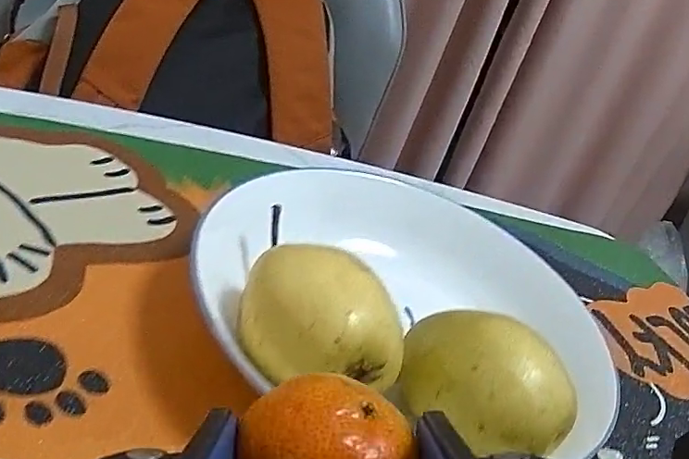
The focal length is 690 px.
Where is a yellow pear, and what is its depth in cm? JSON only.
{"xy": [315, 311], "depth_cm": 23.9}
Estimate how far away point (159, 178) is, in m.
0.39
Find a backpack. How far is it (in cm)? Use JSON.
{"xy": [186, 31], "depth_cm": 64.1}
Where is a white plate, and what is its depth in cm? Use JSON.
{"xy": [438, 257], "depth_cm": 37.3}
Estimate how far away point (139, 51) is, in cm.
61.6
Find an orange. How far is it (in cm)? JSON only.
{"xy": [325, 453], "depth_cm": 12.6}
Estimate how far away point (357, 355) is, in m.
0.23
